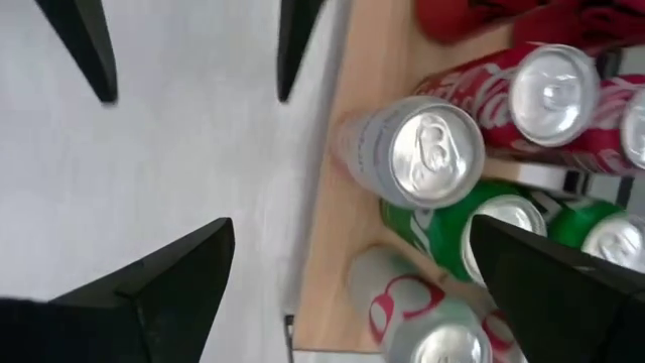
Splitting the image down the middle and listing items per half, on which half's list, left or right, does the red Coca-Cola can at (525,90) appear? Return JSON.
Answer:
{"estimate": "right"}
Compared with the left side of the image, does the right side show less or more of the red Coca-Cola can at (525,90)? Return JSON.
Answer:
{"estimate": "more"}
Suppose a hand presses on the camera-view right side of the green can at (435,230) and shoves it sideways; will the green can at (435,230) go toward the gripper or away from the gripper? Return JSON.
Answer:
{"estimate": "toward the gripper"}
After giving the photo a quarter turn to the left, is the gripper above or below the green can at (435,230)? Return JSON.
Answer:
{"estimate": "below"}
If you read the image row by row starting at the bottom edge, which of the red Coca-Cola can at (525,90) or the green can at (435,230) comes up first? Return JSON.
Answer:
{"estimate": "the green can"}
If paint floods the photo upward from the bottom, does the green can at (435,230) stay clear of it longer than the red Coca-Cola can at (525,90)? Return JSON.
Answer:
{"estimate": "no"}
